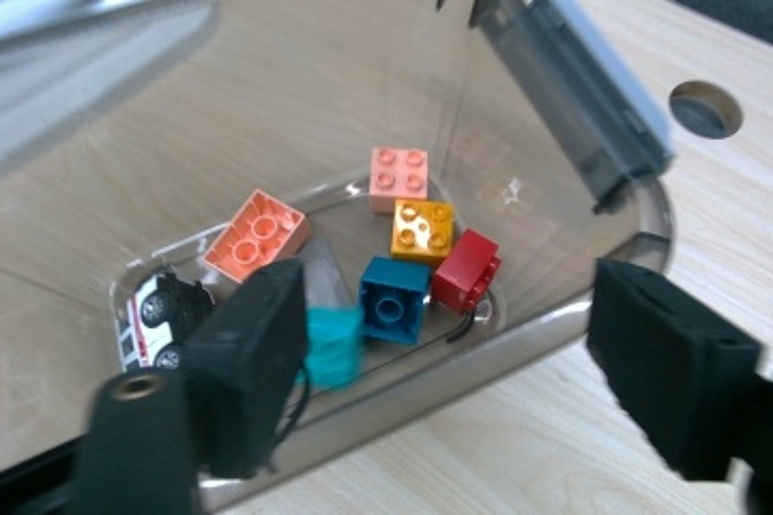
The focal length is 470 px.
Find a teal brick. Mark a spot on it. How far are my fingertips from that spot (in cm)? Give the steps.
Where the fingertips would meet: pixel (444, 284), depth: about 11.2 cm
Teal brick: pixel (331, 346), depth: about 22.1 cm
Ahead = object depth - fingertip depth = 22.1 - 11.2 = 10.9 cm
Right of the fingertips: about -4.5 cm
Down from the fingertips: about 3.6 cm
Distance = sqrt(ahead^2 + right^2 + down^2) = sqrt(10.9^2 + (-4.5)^2 + 3.6^2) = 12.3 cm
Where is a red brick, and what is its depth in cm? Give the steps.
Position in the image: (467, 271)
Opposite edges: (445, 306), (486, 238)
Apparent size = sqrt((486 - 445)^2 + (306 - 238)^2) = 79 px
Real size: about 4.1 cm
Distance = focal length * real size / apparent size = 470 * 4.1 / 79 = 24.4 cm
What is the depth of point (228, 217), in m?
0.28
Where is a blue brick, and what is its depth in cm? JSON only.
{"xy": [394, 301], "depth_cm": 23.6}
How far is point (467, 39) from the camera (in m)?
0.20
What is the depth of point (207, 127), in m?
0.30
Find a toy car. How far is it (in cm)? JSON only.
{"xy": [157, 316], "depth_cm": 20.6}
